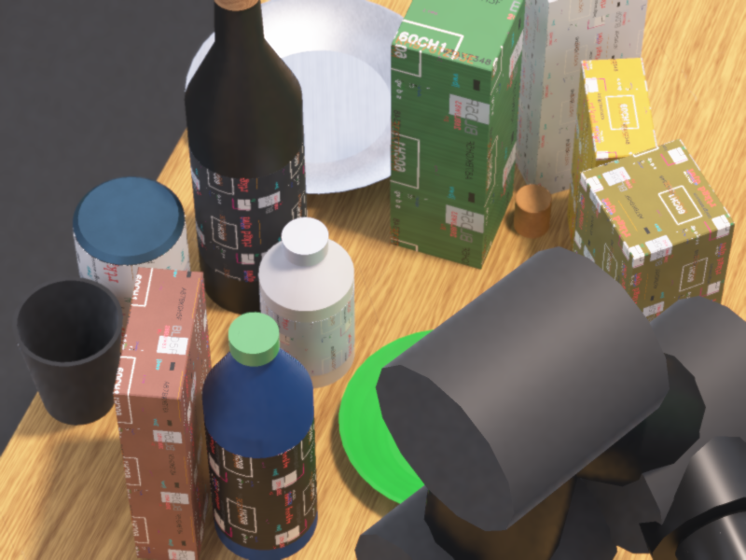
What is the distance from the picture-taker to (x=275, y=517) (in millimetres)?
1638

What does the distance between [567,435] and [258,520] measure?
39.5 cm

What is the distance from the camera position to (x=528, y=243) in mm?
1835

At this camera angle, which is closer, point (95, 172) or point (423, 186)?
point (423, 186)

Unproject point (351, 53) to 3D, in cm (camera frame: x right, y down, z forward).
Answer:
(-1.6, -16.8, 193.6)

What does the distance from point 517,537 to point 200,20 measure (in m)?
1.51

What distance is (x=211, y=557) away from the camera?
5.517 feet

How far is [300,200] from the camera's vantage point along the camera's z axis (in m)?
1.73

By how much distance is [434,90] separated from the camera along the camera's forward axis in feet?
5.53

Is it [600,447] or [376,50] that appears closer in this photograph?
[600,447]

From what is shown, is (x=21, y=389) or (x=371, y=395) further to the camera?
(x=21, y=389)

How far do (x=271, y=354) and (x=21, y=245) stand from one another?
3.757ft

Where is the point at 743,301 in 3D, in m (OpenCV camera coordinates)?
(0.257, 0.015, 1.804)

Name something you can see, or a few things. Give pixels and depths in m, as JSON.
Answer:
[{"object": "cup", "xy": [71, 335], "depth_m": 1.747}, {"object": "bottle", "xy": [311, 300], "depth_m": 1.687}]

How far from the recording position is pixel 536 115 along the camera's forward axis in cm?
179.3

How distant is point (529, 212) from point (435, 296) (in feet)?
0.29

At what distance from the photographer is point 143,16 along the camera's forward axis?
2.83 metres

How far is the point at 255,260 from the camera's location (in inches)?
68.78
